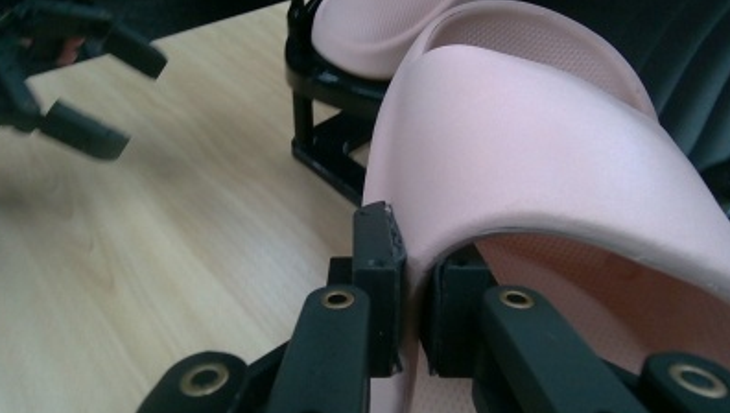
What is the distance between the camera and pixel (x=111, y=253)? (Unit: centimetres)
28.2cm
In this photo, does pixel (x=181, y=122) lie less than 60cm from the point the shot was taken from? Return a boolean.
True
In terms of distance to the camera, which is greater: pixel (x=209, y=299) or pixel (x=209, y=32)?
Pixel (x=209, y=32)
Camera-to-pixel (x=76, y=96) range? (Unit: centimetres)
40.2cm
